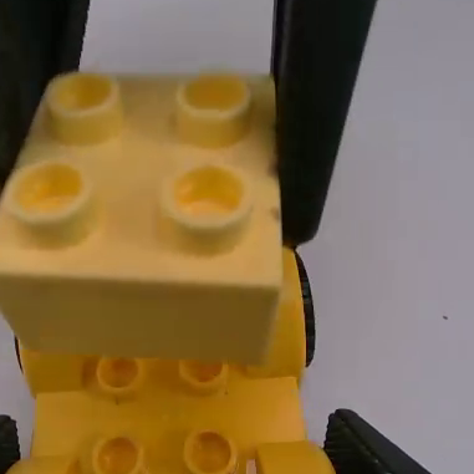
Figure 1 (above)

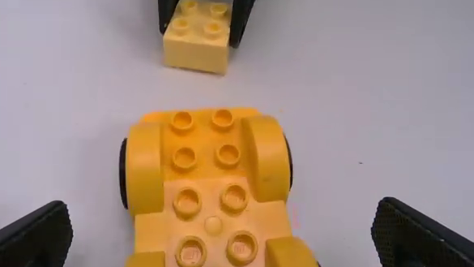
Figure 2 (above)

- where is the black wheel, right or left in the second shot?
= left
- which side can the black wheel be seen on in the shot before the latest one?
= right
